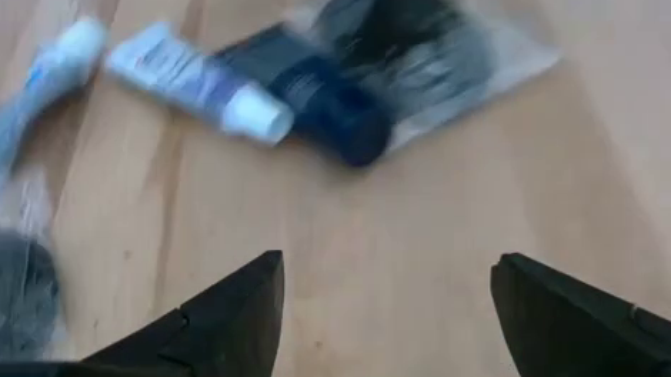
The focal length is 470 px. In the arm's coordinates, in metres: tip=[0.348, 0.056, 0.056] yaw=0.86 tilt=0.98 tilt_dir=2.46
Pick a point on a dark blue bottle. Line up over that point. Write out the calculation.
Dark blue bottle: at (317, 100)
Going straight down, the gripper lands at: (383, 346)
Error right in the picture ≈ -0.023 m
Error up in the picture ≈ 0.086 m
Picture right, in the arm's axes = (cos(yaw), sin(yaw)) = (cos(0.86), sin(0.86)) = (0.652, 0.758)
Picture up, in the arm's axes = (-sin(yaw), cos(yaw)) = (-0.758, 0.652)
Move = error right * picture right + error up * picture up = -0.023 * (0.652, 0.758) + 0.086 * (-0.758, 0.652) = (-0.080, 0.039) m
New position = tip + move = (0.348, 0.056) + (-0.080, 0.039) = (0.268, 0.095) m
Length of the move = sqrt((-0.080)^2 + 0.039^2) = 0.089 m
Lined up to begin with (within 0.02 m)? 0.089 >= 0.02, so no
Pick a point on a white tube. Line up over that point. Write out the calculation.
White tube: at (192, 73)
Going straight down, the gripper lands at: (383, 346)
Error right in the picture ≈ -0.077 m
Error up in the picture ≈ 0.106 m
Picture right, in the arm's axes = (cos(yaw), sin(yaw)) = (cos(0.86), sin(0.86)) = (0.652, 0.758)
Picture up, in the arm's axes = (-sin(yaw), cos(yaw)) = (-0.758, 0.652)
Move = error right * picture right + error up * picture up = -0.077 * (0.652, 0.758) + 0.106 * (-0.758, 0.652) = (-0.131, 0.011) m
New position = tip + move = (0.348, 0.056) + (-0.131, 0.011) = (0.217, 0.067) m
Length of the move = sqrt((-0.131)^2 + 0.011^2) = 0.131 m
Lined up to begin with (within 0.02 m)? 0.131 >= 0.02, so no
